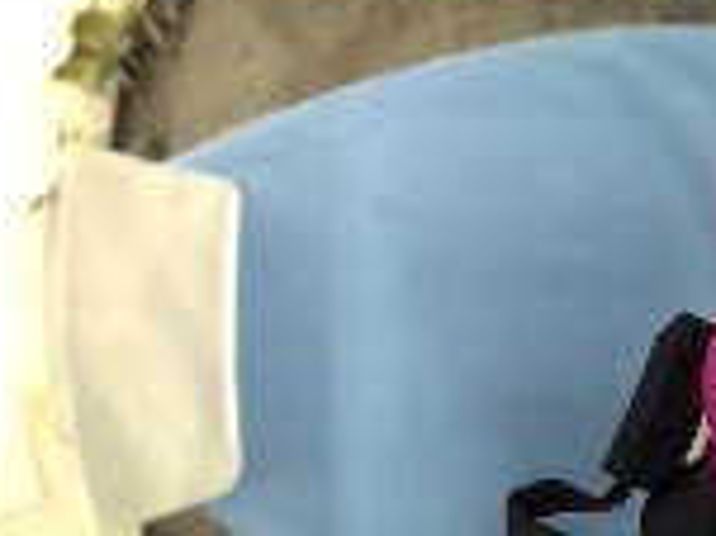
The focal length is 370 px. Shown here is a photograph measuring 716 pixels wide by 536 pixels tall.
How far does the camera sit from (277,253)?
30.4 centimetres

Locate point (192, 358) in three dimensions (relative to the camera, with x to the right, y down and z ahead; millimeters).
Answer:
(-149, 83, 309)

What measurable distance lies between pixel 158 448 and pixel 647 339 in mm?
365

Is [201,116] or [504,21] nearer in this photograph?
[504,21]

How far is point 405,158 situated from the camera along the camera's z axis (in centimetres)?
23.7

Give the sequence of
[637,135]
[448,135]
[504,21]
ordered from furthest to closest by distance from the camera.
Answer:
1. [504,21]
2. [448,135]
3. [637,135]

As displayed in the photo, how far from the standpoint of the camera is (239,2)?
1.588m

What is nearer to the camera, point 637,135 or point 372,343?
point 637,135

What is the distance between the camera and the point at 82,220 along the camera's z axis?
0.233 m

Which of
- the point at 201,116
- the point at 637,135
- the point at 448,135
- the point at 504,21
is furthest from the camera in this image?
the point at 201,116

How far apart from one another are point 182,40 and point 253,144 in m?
2.275

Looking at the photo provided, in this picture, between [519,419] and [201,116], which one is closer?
[519,419]

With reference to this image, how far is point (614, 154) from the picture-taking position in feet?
0.541

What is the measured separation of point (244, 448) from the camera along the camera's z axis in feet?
1.075

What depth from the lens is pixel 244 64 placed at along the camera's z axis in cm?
148.7

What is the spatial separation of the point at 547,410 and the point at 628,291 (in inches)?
2.94

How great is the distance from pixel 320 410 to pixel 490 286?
0.158m

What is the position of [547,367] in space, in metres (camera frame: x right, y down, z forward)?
(0.101, 0.054, 0.181)

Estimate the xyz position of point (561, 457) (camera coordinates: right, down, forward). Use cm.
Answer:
(11.1, 10.4, 17.2)

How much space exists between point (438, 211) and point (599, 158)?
0.098 m

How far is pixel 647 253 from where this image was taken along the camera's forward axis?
6.08 inches

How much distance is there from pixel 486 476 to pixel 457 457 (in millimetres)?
21

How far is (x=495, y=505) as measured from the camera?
0.625ft
